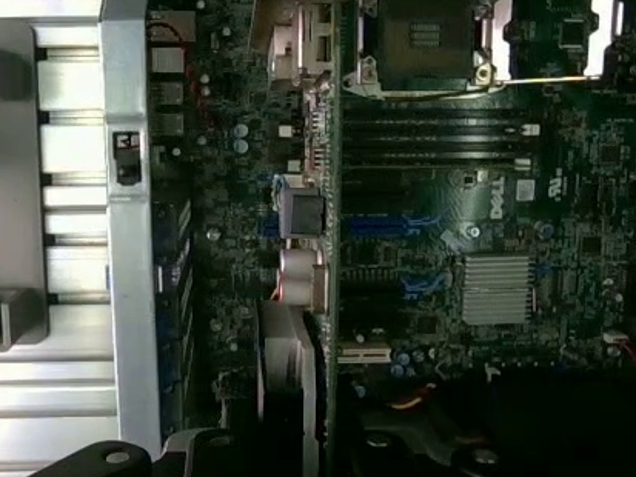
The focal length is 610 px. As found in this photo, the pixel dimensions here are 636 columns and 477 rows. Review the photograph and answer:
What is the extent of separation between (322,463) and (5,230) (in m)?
0.32

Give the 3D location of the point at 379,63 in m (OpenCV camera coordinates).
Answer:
(0.037, -0.106, 0.369)

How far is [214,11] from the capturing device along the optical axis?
352 mm

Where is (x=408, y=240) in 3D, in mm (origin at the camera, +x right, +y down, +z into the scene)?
(57, 1, 394)

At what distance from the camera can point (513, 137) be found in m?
0.39

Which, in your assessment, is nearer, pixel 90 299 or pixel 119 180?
pixel 119 180

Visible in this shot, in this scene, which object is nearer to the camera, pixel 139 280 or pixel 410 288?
pixel 139 280

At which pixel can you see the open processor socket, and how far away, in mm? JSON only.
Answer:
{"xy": [425, 30], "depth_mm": 370}

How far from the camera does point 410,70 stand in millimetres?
372

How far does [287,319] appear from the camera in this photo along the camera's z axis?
0.14 m

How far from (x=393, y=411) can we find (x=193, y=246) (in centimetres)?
16.3

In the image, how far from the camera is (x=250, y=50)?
35.8 cm

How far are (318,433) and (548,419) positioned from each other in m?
0.26

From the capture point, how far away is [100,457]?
10.0 centimetres

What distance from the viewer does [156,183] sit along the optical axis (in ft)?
1.04

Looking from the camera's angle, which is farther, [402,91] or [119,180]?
[402,91]

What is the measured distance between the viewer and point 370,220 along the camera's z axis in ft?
1.26

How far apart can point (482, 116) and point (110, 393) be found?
0.30m
